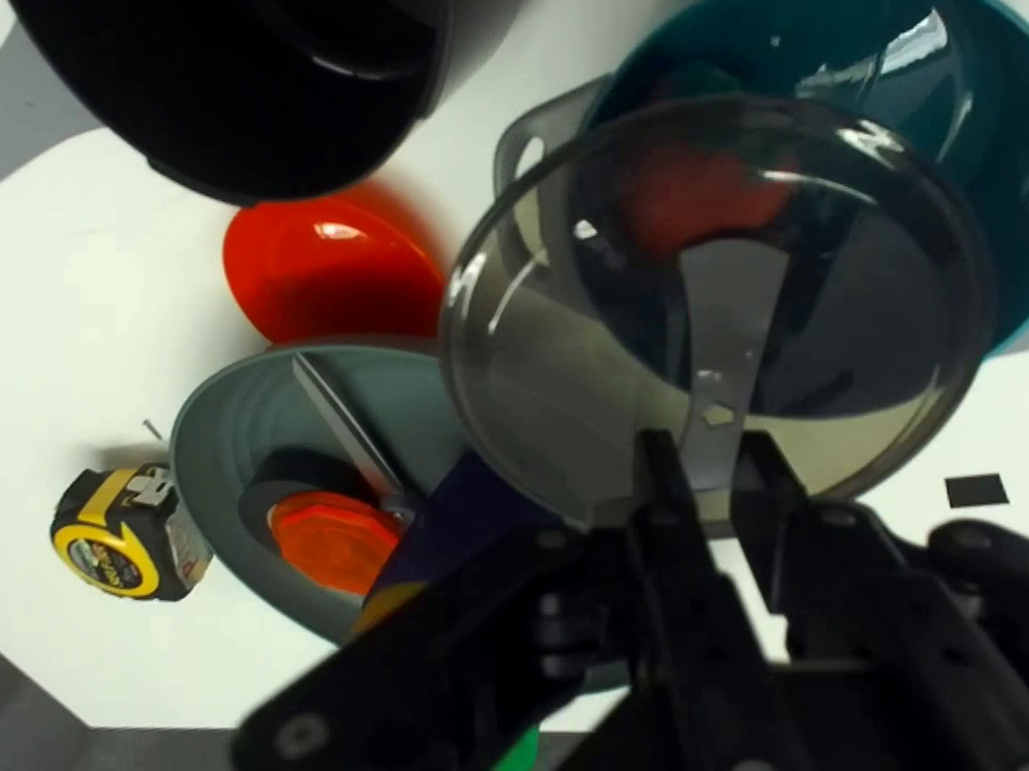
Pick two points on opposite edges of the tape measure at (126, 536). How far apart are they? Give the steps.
Actual size ~ 7.6 cm
Opposite edges: (92, 471), (159, 599)
Size in pixels = sqrt((159 - 92)**2 + (599 - 471)**2) = 144 px
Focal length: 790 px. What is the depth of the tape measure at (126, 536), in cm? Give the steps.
Depth = focal length * actual size / size in pixels = 790 * 7.6 / 144 = 41.7 cm
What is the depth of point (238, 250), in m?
0.306
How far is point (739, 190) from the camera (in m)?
0.150
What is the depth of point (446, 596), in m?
0.107
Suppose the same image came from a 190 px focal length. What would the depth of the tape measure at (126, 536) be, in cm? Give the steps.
Depth = focal length * actual size / size in pixels = 190 * 7.6 / 144 = 10.0 cm
